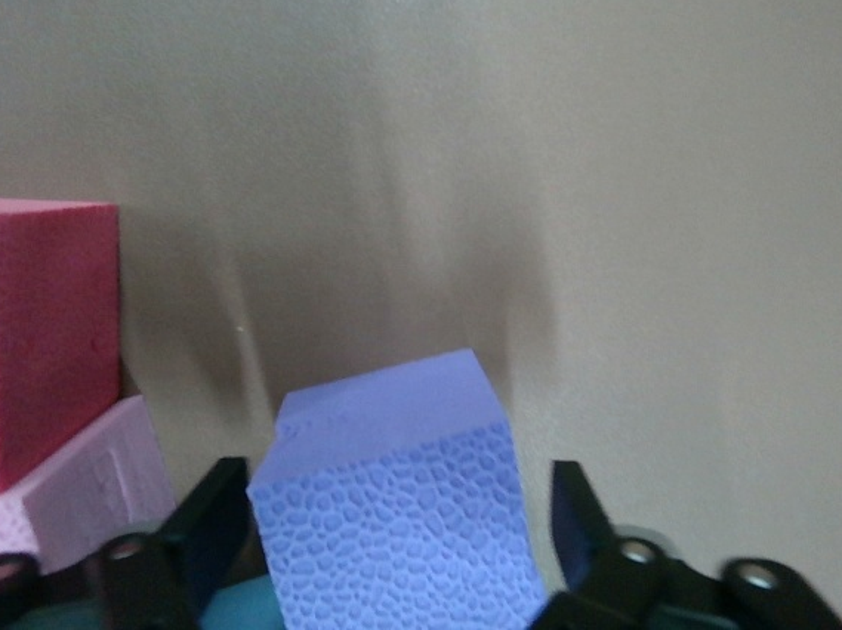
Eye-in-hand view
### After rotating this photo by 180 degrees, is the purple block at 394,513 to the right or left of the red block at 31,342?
left

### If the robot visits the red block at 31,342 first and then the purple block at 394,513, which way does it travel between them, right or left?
right

